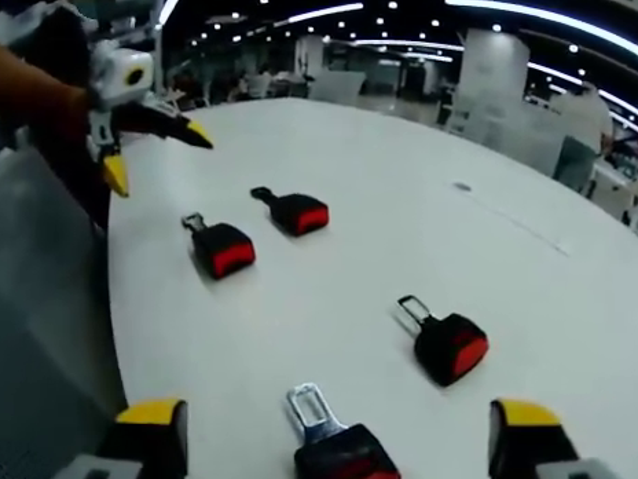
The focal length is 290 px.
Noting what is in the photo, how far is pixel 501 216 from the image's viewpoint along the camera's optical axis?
0.437m

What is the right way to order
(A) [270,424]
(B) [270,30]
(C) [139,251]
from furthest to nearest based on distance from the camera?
(B) [270,30]
(C) [139,251]
(A) [270,424]

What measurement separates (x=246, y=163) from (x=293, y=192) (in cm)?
18.5

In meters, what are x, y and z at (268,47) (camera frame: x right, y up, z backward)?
(-1.029, 3.946, -4.941)

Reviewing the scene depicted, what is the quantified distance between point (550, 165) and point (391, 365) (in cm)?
116.7

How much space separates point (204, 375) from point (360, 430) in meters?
0.119

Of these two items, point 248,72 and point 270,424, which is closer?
point 270,424

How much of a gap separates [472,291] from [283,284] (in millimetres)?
194

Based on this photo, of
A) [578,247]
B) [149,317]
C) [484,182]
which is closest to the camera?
[149,317]

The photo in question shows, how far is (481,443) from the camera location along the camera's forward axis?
13.8cm

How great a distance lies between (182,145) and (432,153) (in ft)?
2.306

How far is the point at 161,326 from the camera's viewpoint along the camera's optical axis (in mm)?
219

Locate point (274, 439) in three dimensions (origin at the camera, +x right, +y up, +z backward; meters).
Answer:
(-0.029, -0.122, -0.147)

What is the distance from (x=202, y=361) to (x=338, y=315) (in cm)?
11.9

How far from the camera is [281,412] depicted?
164mm

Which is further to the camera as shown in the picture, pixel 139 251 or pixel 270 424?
pixel 139 251

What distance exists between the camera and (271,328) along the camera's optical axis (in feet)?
0.742

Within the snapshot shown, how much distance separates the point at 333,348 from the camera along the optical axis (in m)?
0.211

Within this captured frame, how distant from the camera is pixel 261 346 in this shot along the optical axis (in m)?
0.210

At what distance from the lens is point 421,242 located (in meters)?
0.344

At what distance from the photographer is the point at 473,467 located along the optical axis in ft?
0.407

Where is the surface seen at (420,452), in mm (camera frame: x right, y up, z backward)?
(64, -132, -139)

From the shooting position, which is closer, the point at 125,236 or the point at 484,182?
the point at 125,236
